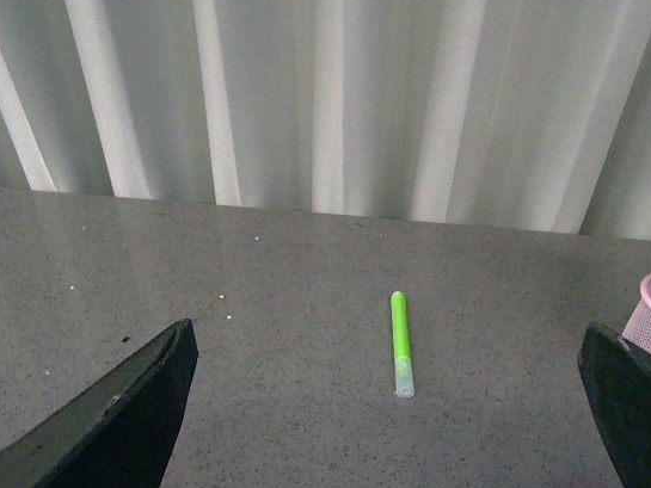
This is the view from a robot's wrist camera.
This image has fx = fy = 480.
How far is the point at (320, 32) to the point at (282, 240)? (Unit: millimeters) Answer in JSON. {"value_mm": 261}
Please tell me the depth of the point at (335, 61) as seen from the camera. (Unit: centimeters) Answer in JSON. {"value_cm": 56.2}
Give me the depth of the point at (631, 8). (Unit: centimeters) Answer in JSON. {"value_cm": 49.3}
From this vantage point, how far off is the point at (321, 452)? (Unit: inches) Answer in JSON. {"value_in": 14.4}
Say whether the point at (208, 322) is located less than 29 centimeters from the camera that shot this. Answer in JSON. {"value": false}
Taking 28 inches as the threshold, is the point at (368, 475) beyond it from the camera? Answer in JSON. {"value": false}
